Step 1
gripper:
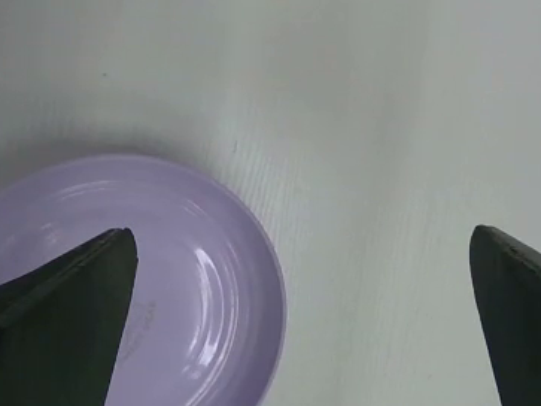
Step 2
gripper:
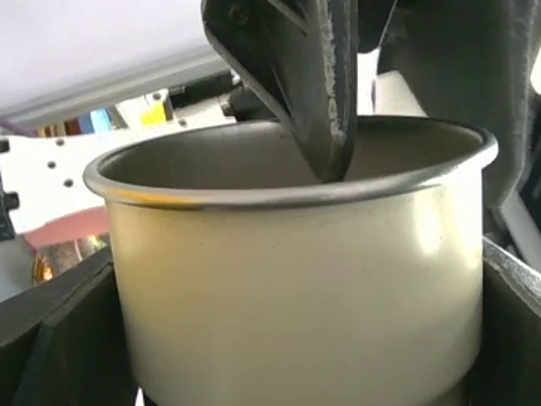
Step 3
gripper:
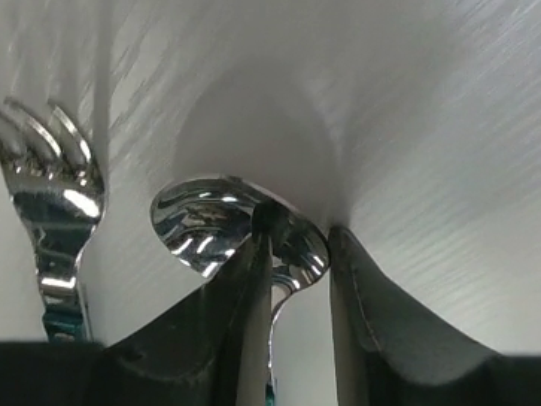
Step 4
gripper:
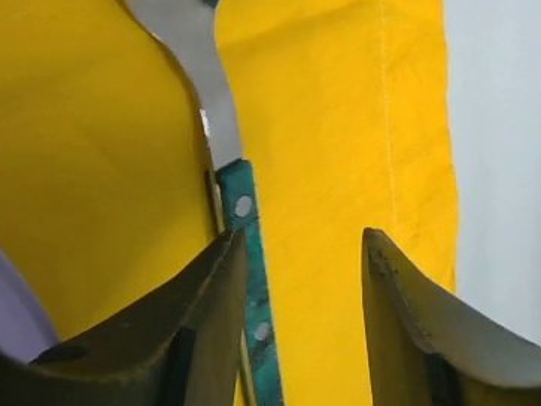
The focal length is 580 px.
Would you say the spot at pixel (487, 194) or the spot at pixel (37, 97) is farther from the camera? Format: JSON {"answer": "spot at pixel (487, 194)"}
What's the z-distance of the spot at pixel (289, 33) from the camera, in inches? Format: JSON {"answer_in": 6.6}
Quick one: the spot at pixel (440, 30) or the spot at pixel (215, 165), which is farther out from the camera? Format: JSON {"answer": "spot at pixel (440, 30)"}
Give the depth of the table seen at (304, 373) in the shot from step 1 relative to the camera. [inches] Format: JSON {"answer_in": 15.7}
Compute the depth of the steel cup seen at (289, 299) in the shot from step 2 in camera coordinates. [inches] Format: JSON {"answer_in": 3.3}
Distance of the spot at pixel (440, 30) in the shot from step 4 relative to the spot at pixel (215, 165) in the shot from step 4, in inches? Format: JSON {"answer_in": 4.8}
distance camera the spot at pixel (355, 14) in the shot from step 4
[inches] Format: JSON {"answer_in": 7.3}
